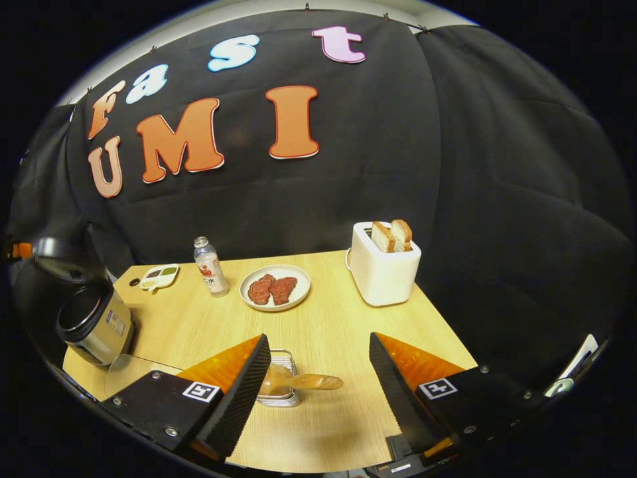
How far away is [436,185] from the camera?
2.372 feet

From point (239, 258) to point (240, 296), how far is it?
26.6 cm

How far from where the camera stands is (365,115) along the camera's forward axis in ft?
1.923

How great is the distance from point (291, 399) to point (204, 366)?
0.737 feet

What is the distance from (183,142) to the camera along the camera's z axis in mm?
548

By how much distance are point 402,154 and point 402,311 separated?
58.1cm

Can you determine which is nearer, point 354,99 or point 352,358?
point 352,358

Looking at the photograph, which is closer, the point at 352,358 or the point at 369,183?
the point at 352,358

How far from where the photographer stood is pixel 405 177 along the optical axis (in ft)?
2.306

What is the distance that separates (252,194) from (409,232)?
1.682ft

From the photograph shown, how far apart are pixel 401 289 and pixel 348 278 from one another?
189 millimetres

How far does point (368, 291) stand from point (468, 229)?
478 millimetres

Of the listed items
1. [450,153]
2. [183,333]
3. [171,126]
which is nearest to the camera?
[183,333]

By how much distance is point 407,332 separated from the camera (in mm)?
386

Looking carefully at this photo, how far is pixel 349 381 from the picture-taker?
29.2 centimetres

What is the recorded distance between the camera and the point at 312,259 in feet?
2.421

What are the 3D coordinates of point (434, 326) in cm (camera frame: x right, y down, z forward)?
(26.1, 22.1, 38.6)

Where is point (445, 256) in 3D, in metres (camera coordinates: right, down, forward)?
(0.501, 0.076, 0.730)

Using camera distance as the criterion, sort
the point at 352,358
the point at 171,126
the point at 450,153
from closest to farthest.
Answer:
1. the point at 352,358
2. the point at 171,126
3. the point at 450,153

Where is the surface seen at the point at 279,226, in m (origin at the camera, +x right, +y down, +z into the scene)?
(-0.141, -0.053, 0.750)

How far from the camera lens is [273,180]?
2.197 feet

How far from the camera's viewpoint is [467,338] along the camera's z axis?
23.75 inches
